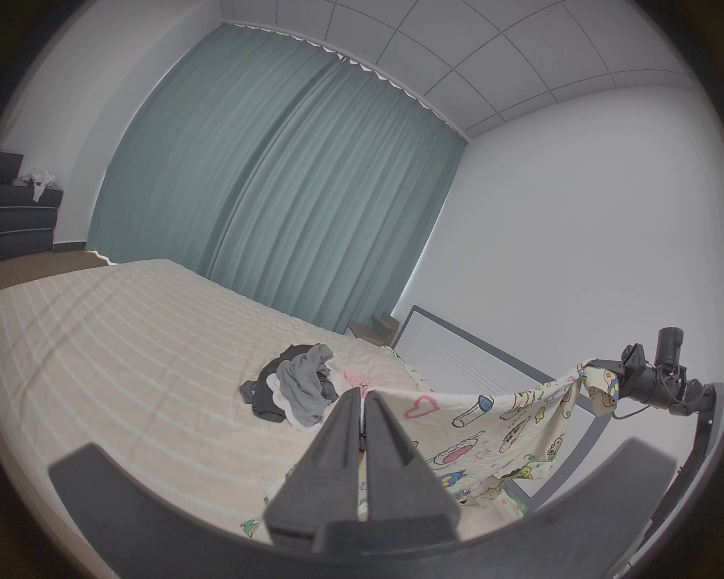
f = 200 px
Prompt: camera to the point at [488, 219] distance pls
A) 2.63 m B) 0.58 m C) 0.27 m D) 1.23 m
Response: D

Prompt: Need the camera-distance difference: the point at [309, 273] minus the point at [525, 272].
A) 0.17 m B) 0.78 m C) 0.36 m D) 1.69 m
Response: B

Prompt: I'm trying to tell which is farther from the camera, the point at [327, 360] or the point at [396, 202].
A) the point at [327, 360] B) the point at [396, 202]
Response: B

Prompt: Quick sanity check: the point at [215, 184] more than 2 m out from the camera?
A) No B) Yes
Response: A

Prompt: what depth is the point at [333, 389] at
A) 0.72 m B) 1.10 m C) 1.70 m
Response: A

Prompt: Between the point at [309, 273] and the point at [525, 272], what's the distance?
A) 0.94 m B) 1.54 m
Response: B

